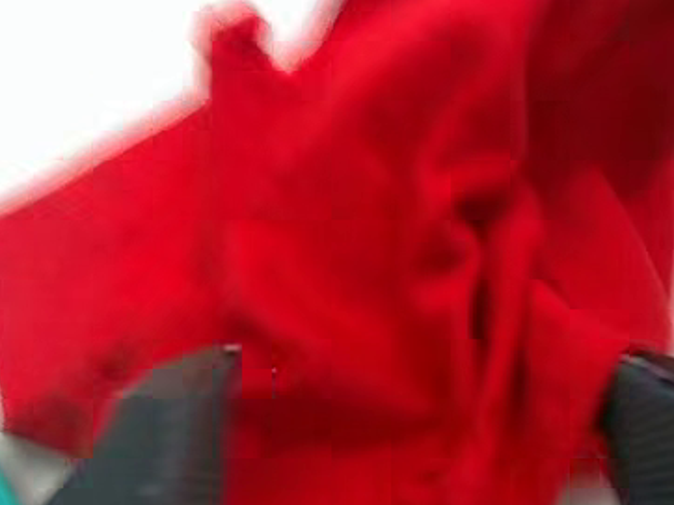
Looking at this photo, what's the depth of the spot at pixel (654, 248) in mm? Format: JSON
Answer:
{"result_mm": 127}
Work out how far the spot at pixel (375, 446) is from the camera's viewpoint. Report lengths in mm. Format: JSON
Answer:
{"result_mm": 106}
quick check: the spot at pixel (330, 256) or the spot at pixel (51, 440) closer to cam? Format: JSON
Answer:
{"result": "spot at pixel (330, 256)"}
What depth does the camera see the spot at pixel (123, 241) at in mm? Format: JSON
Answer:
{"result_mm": 163}
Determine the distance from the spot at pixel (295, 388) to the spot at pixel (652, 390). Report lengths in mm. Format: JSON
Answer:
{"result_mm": 47}
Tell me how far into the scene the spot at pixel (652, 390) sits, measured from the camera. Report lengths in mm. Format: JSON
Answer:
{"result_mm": 79}
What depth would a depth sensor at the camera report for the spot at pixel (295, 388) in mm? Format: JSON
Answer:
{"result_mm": 103}
